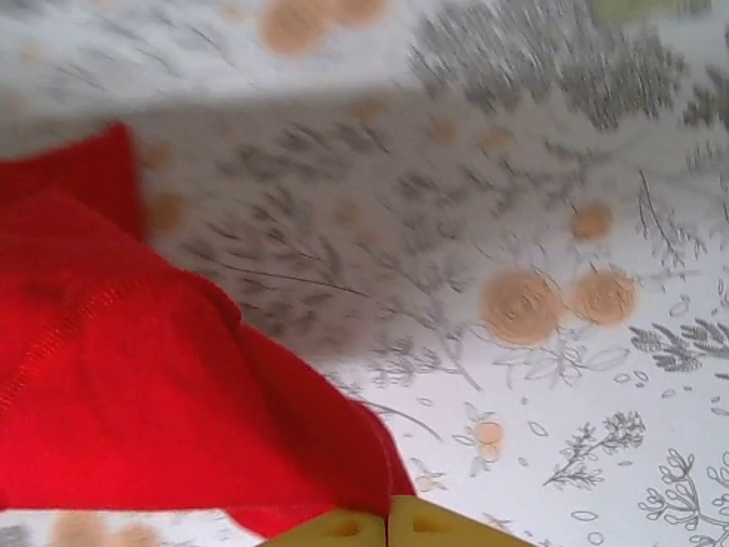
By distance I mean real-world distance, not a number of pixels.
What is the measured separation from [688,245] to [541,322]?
0.079 m

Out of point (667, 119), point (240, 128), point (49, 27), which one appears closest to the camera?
point (667, 119)

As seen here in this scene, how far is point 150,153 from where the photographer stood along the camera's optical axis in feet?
1.219

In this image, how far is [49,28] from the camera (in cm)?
41.2

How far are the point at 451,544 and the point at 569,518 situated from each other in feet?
0.759

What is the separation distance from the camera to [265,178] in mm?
345

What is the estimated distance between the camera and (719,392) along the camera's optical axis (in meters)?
0.260

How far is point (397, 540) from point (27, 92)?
1.446 feet

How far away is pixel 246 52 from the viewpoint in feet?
1.194

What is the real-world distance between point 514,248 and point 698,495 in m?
0.144

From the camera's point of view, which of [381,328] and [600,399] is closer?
[600,399]

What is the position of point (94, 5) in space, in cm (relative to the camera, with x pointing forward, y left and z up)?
(40.5, 18.4, 18.2)

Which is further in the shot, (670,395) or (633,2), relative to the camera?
(633,2)

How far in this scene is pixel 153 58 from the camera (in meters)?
0.383

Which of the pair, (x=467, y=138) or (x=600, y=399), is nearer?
(x=600, y=399)

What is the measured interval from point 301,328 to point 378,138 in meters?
0.115

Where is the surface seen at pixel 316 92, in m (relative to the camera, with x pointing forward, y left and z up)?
(0.346, 0.028, 0.106)

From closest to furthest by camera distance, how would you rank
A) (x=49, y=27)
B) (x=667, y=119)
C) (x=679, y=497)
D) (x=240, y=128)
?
(x=679, y=497), (x=667, y=119), (x=240, y=128), (x=49, y=27)

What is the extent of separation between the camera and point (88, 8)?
406 mm

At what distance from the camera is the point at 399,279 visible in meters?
0.312

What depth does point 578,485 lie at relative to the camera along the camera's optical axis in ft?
0.886

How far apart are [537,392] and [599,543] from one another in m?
0.076

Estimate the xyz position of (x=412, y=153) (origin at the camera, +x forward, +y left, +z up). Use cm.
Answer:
(32.3, -2.7, 6.6)
